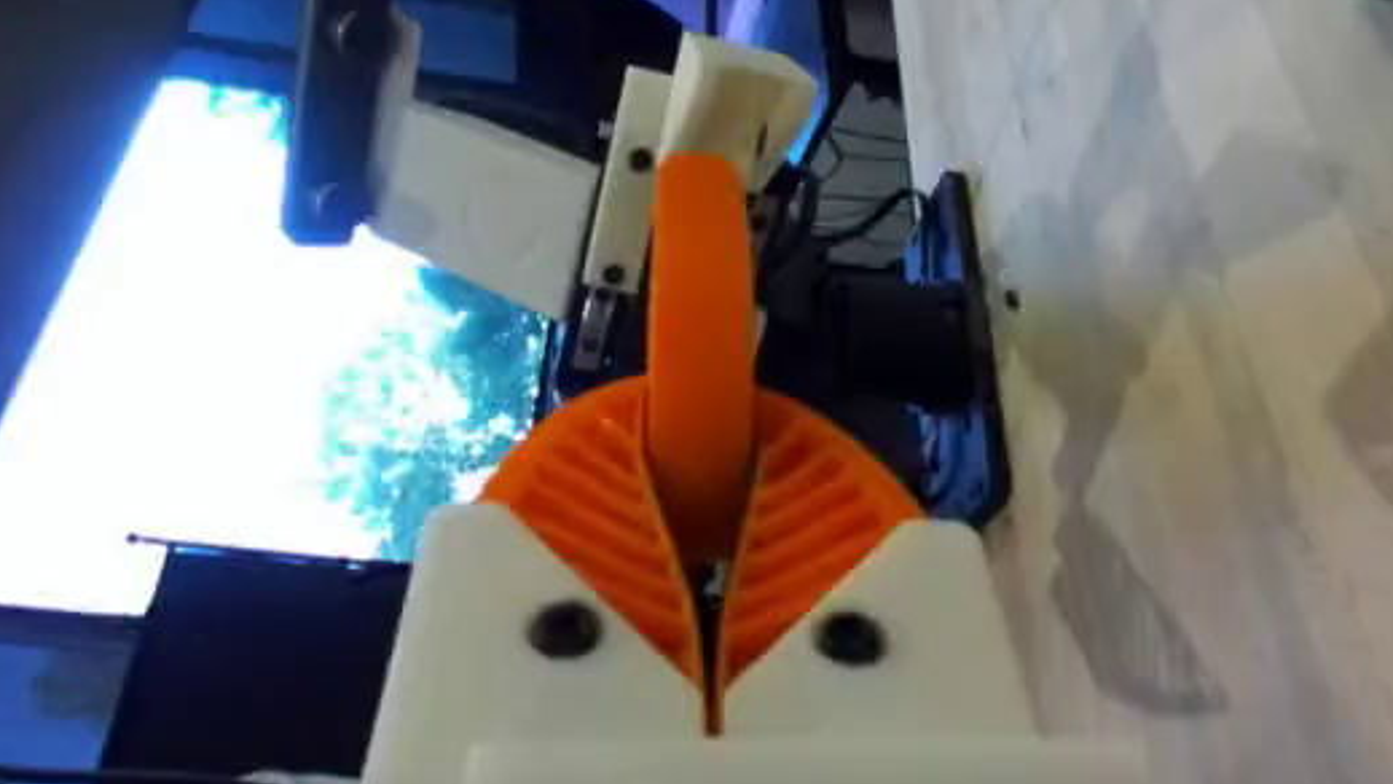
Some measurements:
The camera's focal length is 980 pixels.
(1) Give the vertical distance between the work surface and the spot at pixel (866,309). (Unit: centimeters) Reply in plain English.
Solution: The spot at pixel (866,309) is 6.1 cm above the work surface.
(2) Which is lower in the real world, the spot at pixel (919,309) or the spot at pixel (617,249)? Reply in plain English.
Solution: Of the spot at pixel (919,309) and the spot at pixel (617,249), the spot at pixel (919,309) is lower.
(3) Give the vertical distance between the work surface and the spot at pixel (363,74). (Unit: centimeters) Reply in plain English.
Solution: Measured up from the work surface, the spot at pixel (363,74) is at 28.6 cm.
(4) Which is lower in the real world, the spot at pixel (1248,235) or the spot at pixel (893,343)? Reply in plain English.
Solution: The one that's lower is the spot at pixel (1248,235).
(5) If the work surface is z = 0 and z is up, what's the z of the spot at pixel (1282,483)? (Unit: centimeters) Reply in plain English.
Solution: The spot at pixel (1282,483) is 0.0 cm above the work surface.
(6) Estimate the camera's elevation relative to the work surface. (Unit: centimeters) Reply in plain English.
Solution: The lens's height over the work surface is 19.1 cm.
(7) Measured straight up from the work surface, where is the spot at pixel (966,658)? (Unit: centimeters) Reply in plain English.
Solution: Relative to the work surface, the height of the spot at pixel (966,658) is 15.4 cm.
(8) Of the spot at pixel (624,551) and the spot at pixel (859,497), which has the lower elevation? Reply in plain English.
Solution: The one that's lower is the spot at pixel (859,497).
